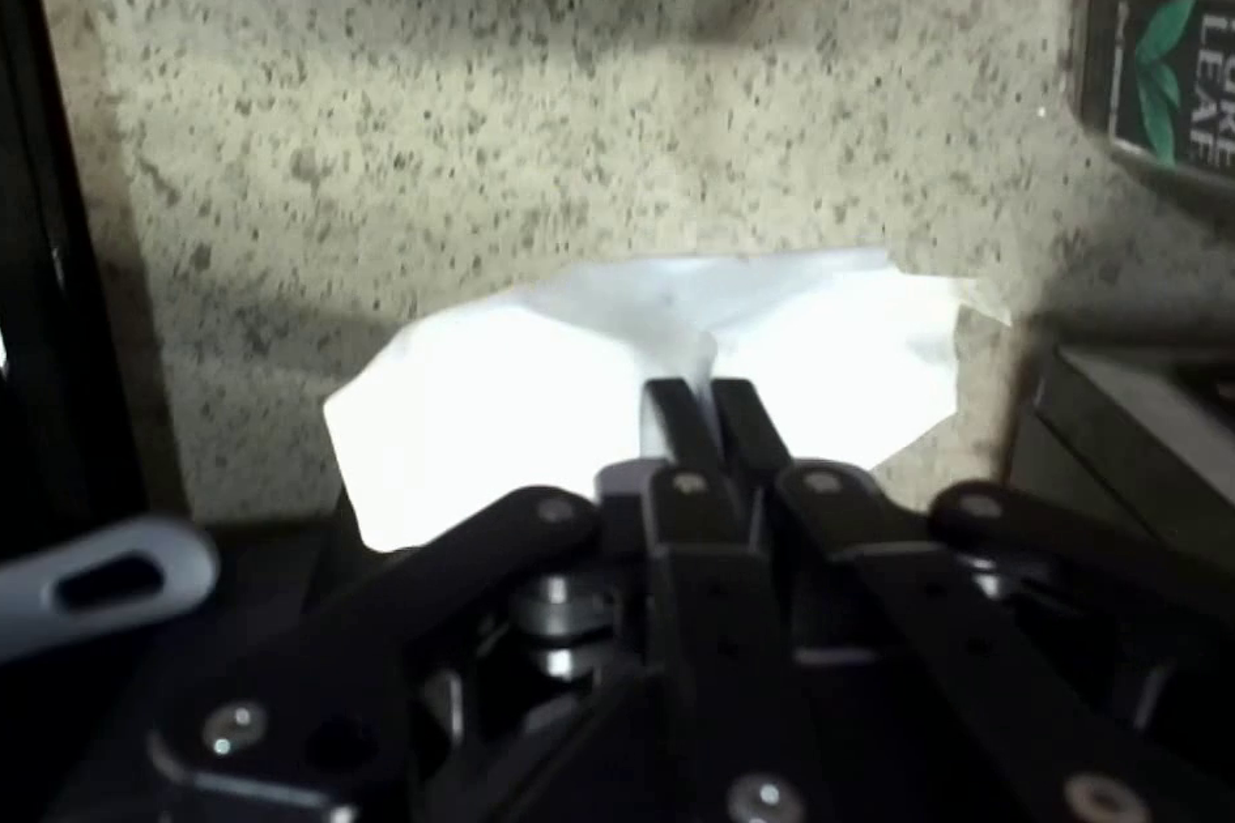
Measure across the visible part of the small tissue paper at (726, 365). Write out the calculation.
True span ≈ 13.2 cm
Opposite edges: (328, 433), (958, 327)
Span in pixels = √((958 - 328)² + (433 - 327)²) = 639 px
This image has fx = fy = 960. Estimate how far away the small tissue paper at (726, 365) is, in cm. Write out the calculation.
Distance from the camera = focal length × true span / span in pixels = 960 × 13.2 / 639 = 19.8 cm
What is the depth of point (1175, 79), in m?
0.25
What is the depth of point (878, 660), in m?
0.10
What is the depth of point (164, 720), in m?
0.09
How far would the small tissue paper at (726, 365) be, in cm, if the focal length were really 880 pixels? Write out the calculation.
Distance from the camera = focal length × true span / span in pixels = 880 × 13.2 / 639 = 18.2 cm
